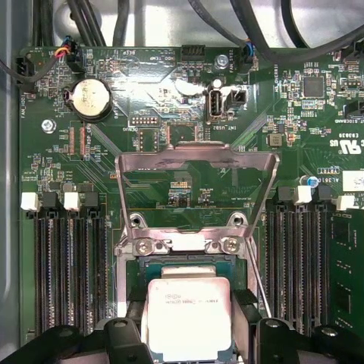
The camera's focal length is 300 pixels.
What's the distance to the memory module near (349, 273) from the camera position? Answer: 14.7 centimeters.
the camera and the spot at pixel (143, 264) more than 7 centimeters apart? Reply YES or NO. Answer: YES.
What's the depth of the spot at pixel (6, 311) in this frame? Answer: 15.0 centimeters.
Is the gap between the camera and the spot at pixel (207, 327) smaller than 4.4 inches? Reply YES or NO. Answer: NO.
